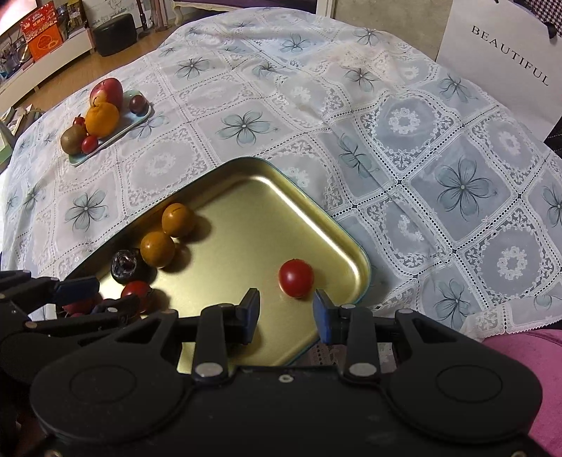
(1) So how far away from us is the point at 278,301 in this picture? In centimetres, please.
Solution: around 24.6 centimetres
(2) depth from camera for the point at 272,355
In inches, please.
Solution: around 8.6 inches
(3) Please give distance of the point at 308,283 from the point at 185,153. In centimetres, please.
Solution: around 24.8 centimetres
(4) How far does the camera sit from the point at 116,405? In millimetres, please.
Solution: around 37 millimetres
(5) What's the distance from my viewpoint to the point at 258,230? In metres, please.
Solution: around 0.283 metres
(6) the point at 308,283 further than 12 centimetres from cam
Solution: yes
